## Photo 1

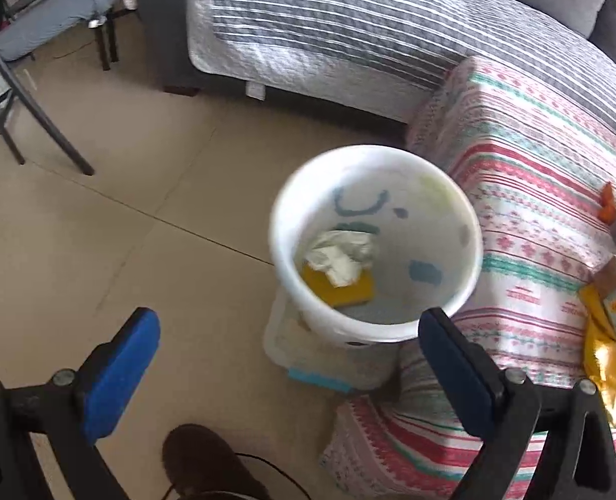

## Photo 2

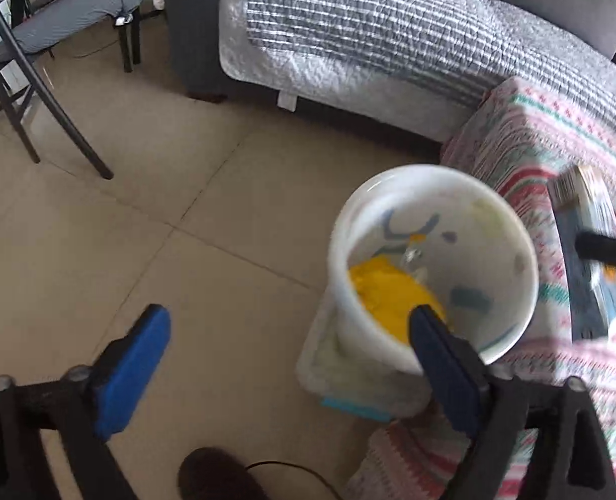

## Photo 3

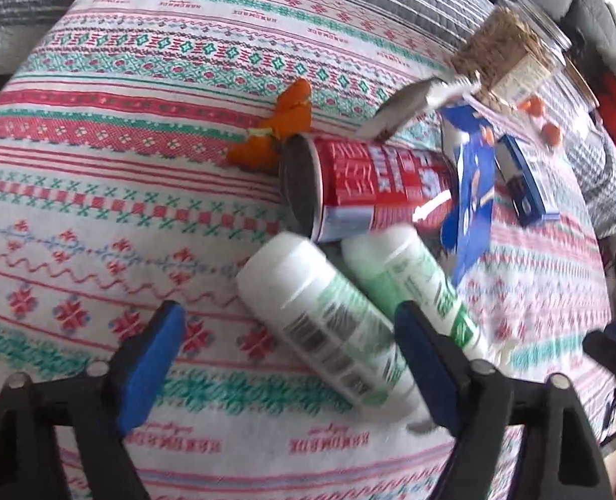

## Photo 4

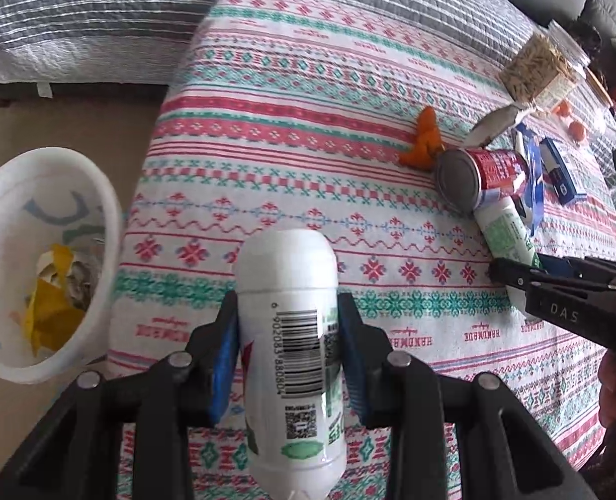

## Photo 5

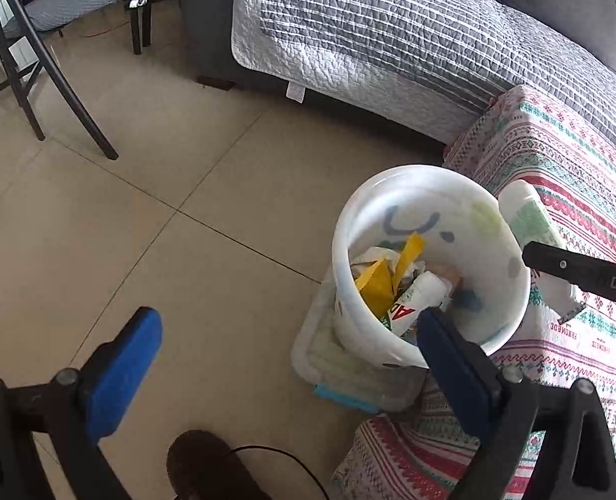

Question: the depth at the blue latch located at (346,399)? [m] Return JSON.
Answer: {"estimate_m": 0.347}

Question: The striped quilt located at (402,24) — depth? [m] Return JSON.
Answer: {"estimate_m": 0.411}

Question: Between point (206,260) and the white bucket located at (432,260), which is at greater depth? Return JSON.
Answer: {"estimate": "point (206,260)"}

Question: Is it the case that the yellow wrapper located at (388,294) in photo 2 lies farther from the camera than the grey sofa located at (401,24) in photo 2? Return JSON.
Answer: {"estimate": false}

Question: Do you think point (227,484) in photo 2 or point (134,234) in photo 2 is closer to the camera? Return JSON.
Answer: {"estimate": "point (227,484) in photo 2"}

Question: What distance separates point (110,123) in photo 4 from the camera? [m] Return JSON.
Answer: {"estimate_m": 0.525}

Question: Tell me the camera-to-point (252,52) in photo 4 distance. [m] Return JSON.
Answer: {"estimate_m": 0.245}

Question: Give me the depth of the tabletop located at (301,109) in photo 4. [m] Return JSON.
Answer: {"estimate_m": 0.232}

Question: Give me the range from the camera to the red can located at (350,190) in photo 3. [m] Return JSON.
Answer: {"estimate_m": 0.117}

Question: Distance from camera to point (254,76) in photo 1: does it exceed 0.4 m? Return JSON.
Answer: {"estimate": true}

